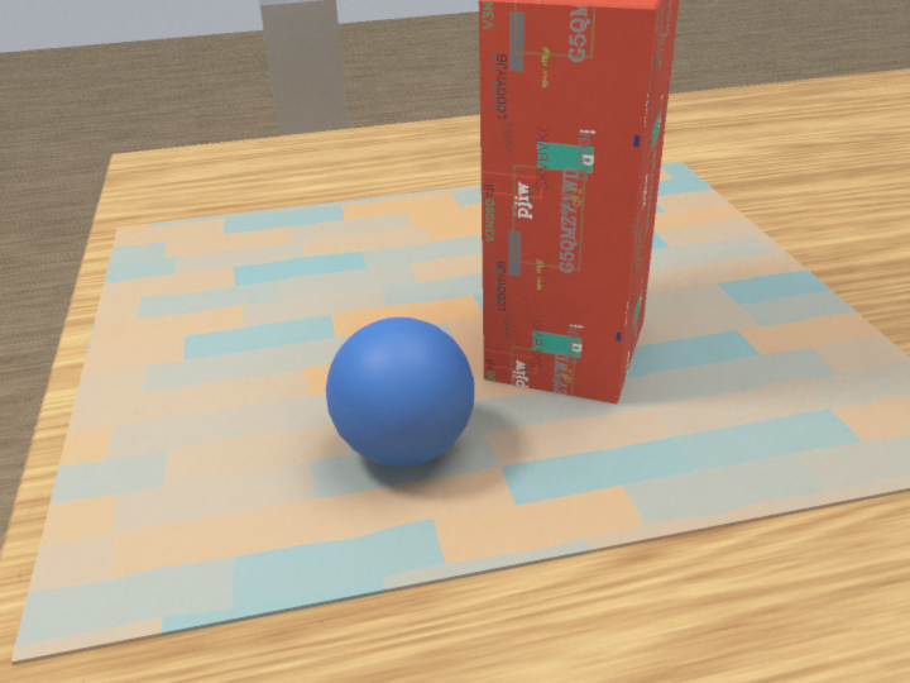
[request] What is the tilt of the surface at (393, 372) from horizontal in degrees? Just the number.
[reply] 38
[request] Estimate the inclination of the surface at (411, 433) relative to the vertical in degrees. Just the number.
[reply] 3
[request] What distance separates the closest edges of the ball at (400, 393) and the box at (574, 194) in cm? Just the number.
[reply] 2.6
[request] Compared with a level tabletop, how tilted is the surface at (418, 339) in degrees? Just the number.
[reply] 21
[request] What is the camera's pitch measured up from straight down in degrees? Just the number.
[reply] 56
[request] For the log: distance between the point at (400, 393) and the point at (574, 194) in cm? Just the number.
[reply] 9.8
